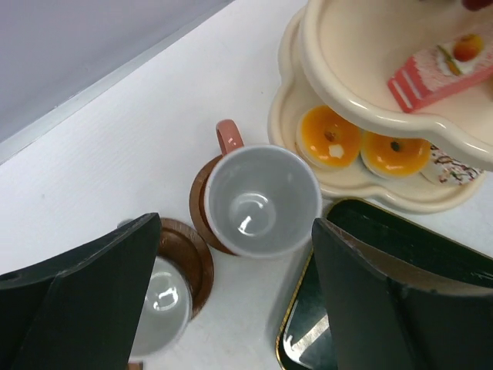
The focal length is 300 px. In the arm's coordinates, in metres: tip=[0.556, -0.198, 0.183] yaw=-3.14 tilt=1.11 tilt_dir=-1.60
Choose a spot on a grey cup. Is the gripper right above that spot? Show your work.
Grey cup: pixel (164, 302)
Spot straight below the gripper: (230, 241)
Offset right in the picture ~ -0.049 m
Offset up in the picture ~ -0.050 m
Picture right, in the arm's axes = (cos(yaw), sin(yaw)) = (cos(-3.14), sin(-3.14)) = (-1.000, -0.002)
Picture up, in the arm's axes = (-sin(yaw), cos(yaw)) = (0.002, -1.000)
Move = offset right * picture right + offset up * picture up = -0.049 * (-1.000, -0.002) + (-0.050) * (0.002, -1.000) = (0.049, 0.050) m
New position = tip + move = (0.556, -0.198) + (0.049, 0.050) = (0.605, -0.148) m
Length of the move = sqrt(0.049**2 + 0.050**2) = 0.070 m
Lined up (within 0.02 m)? 0.070 >= 0.02, so no
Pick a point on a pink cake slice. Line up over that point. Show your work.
Pink cake slice: pixel (443, 65)
Spot straight below the gripper: (230, 241)
Offset right in the picture ~ 0.119 m
Offset up in the picture ~ 0.093 m
Picture right, in the arm's axes = (cos(yaw), sin(yaw)) = (cos(-3.14), sin(-3.14)) = (-1.000, -0.002)
Picture up, in the arm's axes = (-sin(yaw), cos(yaw)) = (0.002, -1.000)
Move = offset right * picture right + offset up * picture up = 0.119 * (-1.000, -0.002) + 0.093 * (0.002, -1.000) = (-0.119, -0.093) m
New position = tip + move = (0.556, -0.198) + (-0.119, -0.093) = (0.437, -0.291) m
Length of the move = sqrt((-0.119)**2 + (-0.093)**2) = 0.151 m
Lined up before moving (within 0.02 m)? 0.151 >= 0.02, so no
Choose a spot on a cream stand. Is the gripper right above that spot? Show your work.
Cream stand: pixel (362, 77)
Spot straight below the gripper: (230, 241)
Offset right in the picture ~ 0.086 m
Offset up in the picture ~ 0.105 m
Picture right, in the arm's axes = (cos(yaw), sin(yaw)) = (cos(-3.14), sin(-3.14)) = (-1.000, -0.002)
Picture up, in the arm's axes = (-sin(yaw), cos(yaw)) = (0.002, -1.000)
Move = offset right * picture right + offset up * picture up = 0.086 * (-1.000, -0.002) + 0.105 * (0.002, -1.000) = (-0.086, -0.105) m
New position = tip + move = (0.556, -0.198) + (-0.086, -0.105) = (0.470, -0.303) m
Length of the move = sqrt((-0.086)**2 + (-0.105)**2) = 0.136 m
Lined up (within 0.02 m)? 0.136 >= 0.02, so no
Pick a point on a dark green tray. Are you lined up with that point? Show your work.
Dark green tray: pixel (408, 227)
Spot straight below the gripper: (230, 241)
Offset right in the picture ~ 0.184 m
Offset up in the picture ~ 0.016 m
Picture right, in the arm's axes = (cos(yaw), sin(yaw)) = (cos(-3.14), sin(-3.14)) = (-1.000, -0.002)
Picture up, in the arm's axes = (-sin(yaw), cos(yaw)) = (0.002, -1.000)
Move = offset right * picture right + offset up * picture up = 0.184 * (-1.000, -0.002) + 0.016 * (0.002, -1.000) = (-0.184, -0.016) m
New position = tip + move = (0.556, -0.198) + (-0.184, -0.016) = (0.372, -0.214) m
Length of the move = sqrt((-0.184)**2 + (-0.016)**2) = 0.185 m
Lined up (within 0.02 m)? 0.185 >= 0.02, so no
